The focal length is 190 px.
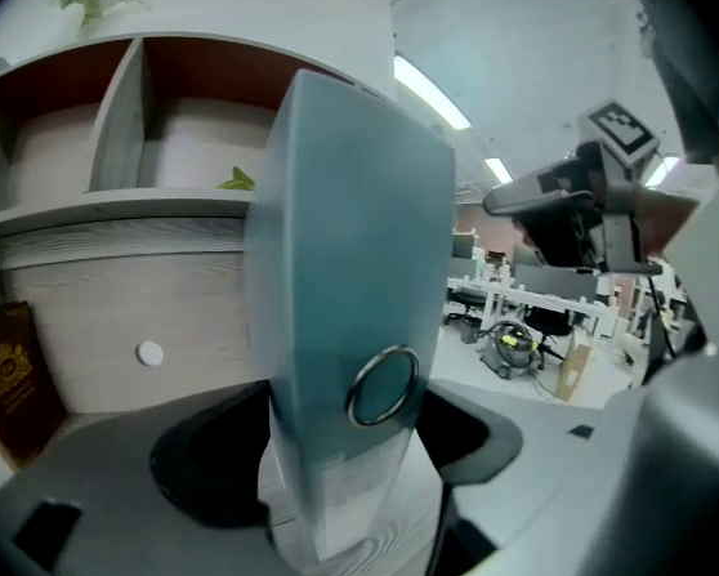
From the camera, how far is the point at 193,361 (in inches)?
10.15

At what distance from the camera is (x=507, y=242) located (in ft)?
12.873

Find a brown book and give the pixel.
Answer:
(7, 376)

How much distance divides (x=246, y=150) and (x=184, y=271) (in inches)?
8.89

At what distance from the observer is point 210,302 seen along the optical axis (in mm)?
267

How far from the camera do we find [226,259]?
0.891 ft

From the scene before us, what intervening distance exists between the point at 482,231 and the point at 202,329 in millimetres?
5472

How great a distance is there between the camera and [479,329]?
208.7cm

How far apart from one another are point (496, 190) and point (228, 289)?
39.4cm

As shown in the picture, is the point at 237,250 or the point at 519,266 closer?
the point at 237,250

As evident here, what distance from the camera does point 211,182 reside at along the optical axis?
23.1 cm

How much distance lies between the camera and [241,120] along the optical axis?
0.755ft

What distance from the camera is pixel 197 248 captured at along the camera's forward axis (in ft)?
0.785

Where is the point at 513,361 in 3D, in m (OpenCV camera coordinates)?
(1.414, 0.669, 1.482)

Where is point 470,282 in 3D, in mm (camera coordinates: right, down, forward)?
(1229, -53, 2002)

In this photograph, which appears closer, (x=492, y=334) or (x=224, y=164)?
(x=224, y=164)

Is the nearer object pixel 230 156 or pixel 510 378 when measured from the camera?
pixel 230 156

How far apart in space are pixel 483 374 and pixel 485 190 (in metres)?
4.150
